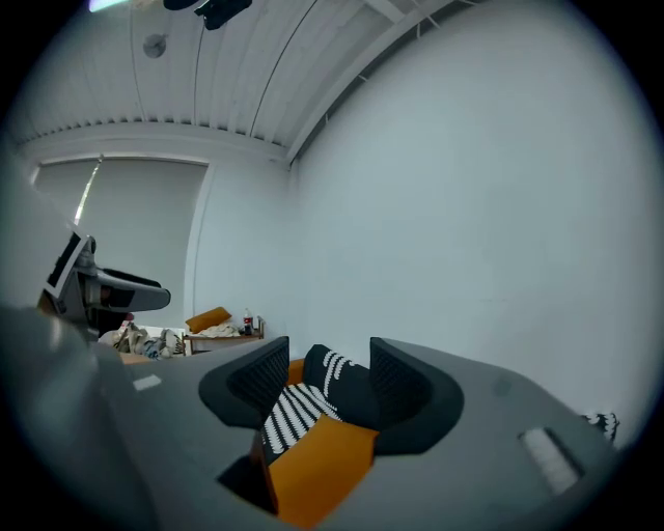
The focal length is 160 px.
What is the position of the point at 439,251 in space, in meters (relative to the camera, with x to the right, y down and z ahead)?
(0.399, -0.043, 0.506)

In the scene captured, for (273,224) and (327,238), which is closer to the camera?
(327,238)

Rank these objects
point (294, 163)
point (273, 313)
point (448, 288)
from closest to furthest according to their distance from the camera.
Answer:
point (448, 288) → point (273, 313) → point (294, 163)

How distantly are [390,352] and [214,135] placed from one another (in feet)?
7.902

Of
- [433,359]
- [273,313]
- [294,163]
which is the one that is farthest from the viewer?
[294,163]

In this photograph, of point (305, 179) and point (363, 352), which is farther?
point (305, 179)

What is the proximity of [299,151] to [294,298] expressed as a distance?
1.827 metres

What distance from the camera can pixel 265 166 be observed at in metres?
1.699

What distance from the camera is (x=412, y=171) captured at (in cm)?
60.4

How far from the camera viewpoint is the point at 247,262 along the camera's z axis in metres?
1.493

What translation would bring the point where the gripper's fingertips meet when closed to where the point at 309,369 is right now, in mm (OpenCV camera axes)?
(-141, 700, 869)

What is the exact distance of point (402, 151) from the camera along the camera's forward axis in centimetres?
64.9

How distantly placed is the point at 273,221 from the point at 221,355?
182.7cm

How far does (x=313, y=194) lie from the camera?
137.5cm

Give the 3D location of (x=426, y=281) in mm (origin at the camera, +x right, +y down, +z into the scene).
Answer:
(366, 70, 539)

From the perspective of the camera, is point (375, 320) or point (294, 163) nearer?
point (375, 320)

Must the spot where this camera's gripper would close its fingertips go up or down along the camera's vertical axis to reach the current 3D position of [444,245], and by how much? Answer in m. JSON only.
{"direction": "up", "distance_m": 0.118}

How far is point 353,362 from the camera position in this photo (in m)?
0.801

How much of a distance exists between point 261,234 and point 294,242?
0.371 m

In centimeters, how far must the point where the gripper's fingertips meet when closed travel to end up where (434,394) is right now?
8.1

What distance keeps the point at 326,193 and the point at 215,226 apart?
1159 millimetres

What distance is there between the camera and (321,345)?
1.062m

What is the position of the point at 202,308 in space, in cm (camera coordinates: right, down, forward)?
(-120.8, 42.8, 120.5)

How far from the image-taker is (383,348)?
76mm

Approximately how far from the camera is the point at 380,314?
70.1 cm

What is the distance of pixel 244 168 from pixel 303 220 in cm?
103.8

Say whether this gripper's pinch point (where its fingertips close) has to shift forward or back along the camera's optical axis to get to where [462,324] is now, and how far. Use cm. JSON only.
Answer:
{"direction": "forward", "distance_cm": 30.5}
